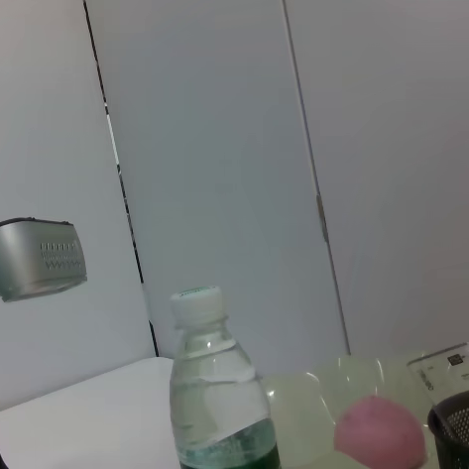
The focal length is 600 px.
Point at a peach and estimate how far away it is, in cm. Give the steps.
Pixel: (379, 433)
Endpoints: (335, 432), (422, 432)
Size in pixels = 422 - 335 = 87 px
Real size ~ 6.3 cm
Depth = focal length * real size / size in pixels = 600 * 6.3 / 87 = 43.4 cm
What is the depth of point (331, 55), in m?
0.548
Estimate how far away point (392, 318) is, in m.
0.553
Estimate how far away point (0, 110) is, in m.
0.855
